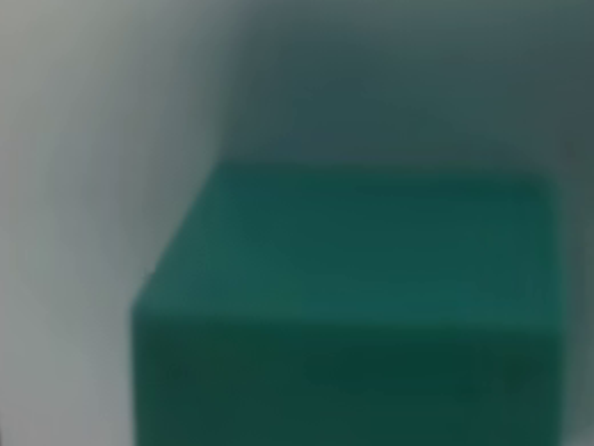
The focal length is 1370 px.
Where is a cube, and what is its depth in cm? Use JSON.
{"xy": [350, 405], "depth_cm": 13.1}
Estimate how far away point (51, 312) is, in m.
0.173
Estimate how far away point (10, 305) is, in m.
0.173
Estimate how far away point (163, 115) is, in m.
0.165
